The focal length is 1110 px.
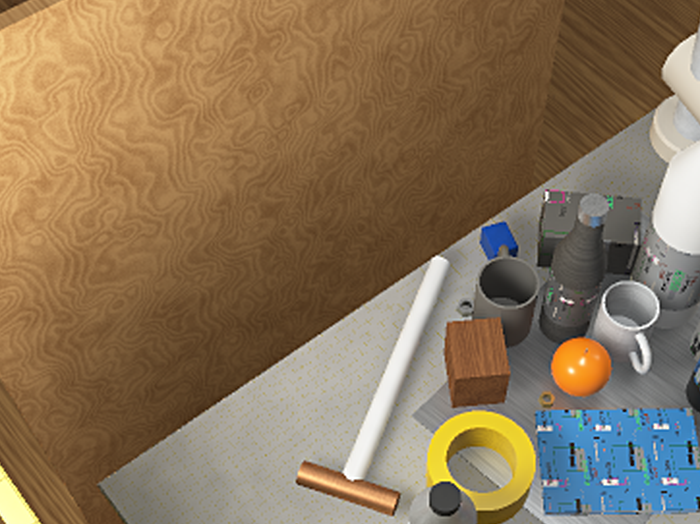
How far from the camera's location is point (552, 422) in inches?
48.31

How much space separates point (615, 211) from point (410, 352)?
304 millimetres

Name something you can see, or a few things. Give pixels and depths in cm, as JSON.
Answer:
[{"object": "hammer", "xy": [379, 410], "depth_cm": 122.6}, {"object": "bottle", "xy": [577, 273], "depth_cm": 117.8}, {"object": "mug", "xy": [629, 312], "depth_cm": 129.9}]

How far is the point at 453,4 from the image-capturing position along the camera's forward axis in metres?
1.54

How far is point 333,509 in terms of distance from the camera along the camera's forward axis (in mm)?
1189

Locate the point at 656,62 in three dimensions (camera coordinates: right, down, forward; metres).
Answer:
(0.732, -0.477, 2.629)

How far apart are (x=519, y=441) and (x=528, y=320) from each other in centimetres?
15.7

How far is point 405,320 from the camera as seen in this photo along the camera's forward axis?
4.337 ft

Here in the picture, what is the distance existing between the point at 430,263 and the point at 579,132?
1.28 m

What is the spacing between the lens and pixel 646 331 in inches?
48.40

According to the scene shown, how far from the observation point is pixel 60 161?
1262 mm

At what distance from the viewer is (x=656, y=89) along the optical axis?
101.56 inches

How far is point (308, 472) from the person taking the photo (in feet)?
3.89

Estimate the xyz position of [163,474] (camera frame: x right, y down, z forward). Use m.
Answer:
(-0.203, 0.232, 1.218)
